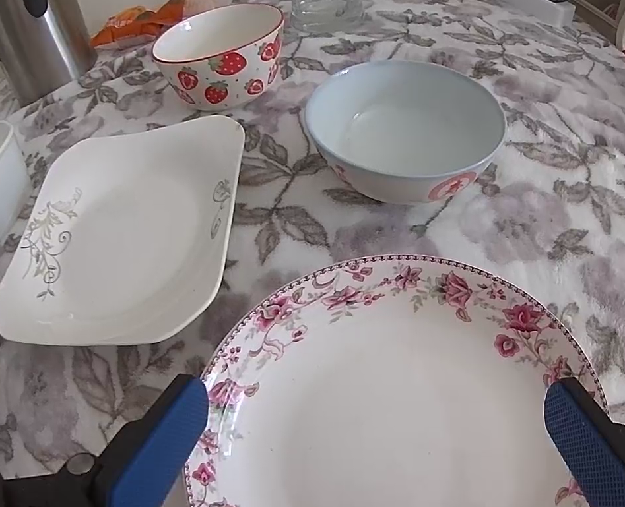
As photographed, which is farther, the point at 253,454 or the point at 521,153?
the point at 521,153

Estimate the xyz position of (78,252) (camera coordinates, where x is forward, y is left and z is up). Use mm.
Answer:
(248, 163, 1)

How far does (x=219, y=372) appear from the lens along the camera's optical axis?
0.169 meters

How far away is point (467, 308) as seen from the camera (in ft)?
0.602

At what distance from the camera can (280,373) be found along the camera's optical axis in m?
0.183

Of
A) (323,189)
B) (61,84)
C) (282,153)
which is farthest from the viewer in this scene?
(61,84)

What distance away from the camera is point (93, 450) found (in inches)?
6.89

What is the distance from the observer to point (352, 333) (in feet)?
0.627

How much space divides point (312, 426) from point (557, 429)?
112 mm

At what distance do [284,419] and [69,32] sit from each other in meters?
0.500

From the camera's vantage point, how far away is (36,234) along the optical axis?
0.245 metres

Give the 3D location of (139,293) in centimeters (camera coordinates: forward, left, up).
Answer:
(22.3, 10.2, -2.3)

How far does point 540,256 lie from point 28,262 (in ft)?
1.085

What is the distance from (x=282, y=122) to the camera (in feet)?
0.987

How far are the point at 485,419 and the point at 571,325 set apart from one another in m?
0.074

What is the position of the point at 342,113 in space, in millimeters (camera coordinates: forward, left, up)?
(246, -17, 89)

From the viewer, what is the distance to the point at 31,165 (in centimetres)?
32.9

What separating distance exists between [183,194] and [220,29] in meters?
0.187

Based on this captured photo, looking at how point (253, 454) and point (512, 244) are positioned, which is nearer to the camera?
point (253, 454)

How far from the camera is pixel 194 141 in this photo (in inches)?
10.54

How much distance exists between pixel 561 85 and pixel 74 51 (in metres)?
0.554

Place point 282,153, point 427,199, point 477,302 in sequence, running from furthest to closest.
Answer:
point 282,153 > point 427,199 > point 477,302
